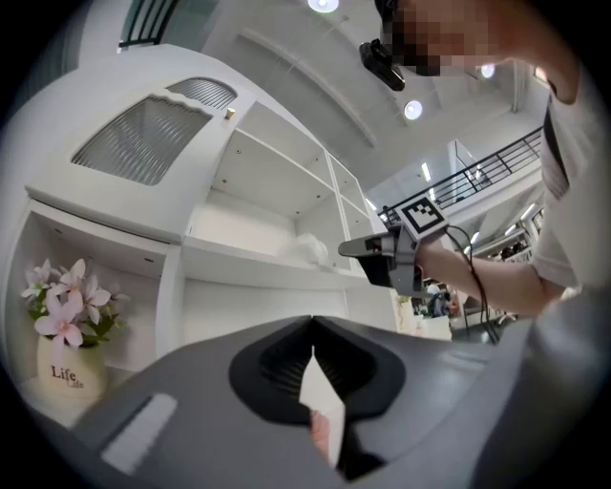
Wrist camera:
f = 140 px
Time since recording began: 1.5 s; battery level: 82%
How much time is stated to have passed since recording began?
1.5 s
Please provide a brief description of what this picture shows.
The picture is a wide-angle view of a white cabinet with open shelves and a pot of pink flowers, with a person holding a black gripper device at the right and another gripper in the foreground.
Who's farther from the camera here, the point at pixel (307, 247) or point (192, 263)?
The point at pixel (307, 247).
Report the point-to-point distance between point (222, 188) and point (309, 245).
It's about 39.1 cm.
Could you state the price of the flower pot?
The photo cannot tell that.
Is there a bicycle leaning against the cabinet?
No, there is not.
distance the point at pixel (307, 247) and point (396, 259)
Approximately 17.1 cm.
